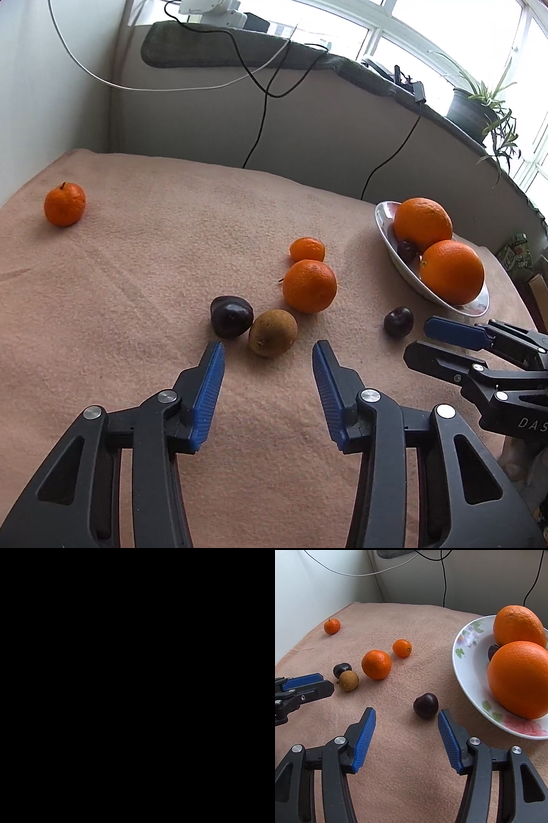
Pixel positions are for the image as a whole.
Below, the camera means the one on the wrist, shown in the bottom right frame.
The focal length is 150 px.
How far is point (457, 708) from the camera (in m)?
0.143
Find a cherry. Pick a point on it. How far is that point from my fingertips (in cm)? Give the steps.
Where the fingertips would meet: pixel (406, 715), depth ≈ 12.9 cm
Cherry: pixel (426, 705), depth ≈ 13.4 cm
Forward = object depth - fingertip depth = 13.4 - 12.9 = 0.5 cm
Right of the fingertips ≈ 1.8 cm
Down from the fingertips ≈ -0.8 cm
Total distance = √(forward² + right² + down²) = √(0.5² + 1.8² + (-0.8)²) = 2.0 cm
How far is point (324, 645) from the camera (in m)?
0.292
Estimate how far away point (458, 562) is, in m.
0.287
